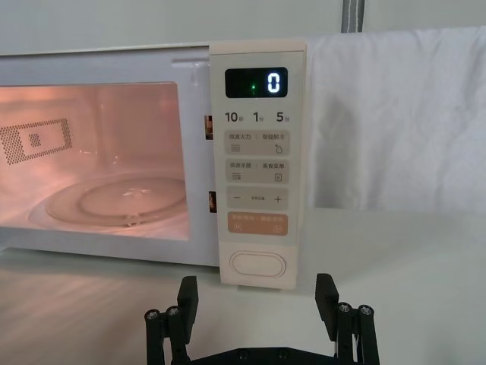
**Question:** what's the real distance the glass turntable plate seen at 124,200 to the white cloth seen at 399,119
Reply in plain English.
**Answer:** The white cloth seen at 399,119 lies at a distance from the glass turntable plate seen at 124,200 of about 20.1 inches.

